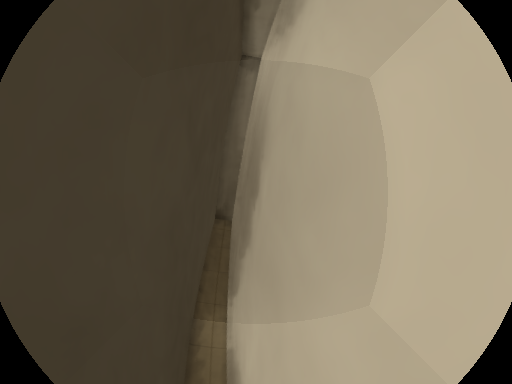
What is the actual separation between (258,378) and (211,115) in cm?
126.2

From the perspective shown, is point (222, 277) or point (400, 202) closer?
point (400, 202)

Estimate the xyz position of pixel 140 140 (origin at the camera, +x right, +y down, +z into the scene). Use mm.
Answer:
(-253, -113, 295)

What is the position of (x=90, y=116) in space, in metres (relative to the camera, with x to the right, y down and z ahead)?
(-0.230, -0.105, 0.134)

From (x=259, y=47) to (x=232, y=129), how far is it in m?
1.273

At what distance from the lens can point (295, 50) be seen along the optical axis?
26.7 centimetres

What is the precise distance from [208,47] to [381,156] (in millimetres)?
818

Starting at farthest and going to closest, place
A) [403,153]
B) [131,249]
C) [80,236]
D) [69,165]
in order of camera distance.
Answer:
[131,249]
[80,236]
[69,165]
[403,153]

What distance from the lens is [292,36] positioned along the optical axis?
0.299 meters

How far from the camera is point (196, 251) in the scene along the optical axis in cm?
122.9

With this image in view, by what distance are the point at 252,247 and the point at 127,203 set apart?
1.126ft

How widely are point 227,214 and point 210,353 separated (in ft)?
7.101

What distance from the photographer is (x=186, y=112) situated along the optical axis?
549mm

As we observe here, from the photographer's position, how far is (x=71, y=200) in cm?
12.5

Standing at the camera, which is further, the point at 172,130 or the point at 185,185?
the point at 185,185

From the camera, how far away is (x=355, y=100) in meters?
0.100

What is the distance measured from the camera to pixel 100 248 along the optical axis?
189 millimetres

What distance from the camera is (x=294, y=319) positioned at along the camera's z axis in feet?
0.455

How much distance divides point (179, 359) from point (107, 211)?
40.58 inches

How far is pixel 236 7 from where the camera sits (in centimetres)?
64.6

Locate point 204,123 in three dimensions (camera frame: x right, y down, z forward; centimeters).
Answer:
(-29.9, -39.8, 88.8)

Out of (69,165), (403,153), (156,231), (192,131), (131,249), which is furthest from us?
(192,131)

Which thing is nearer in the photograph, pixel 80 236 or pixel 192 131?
pixel 80 236
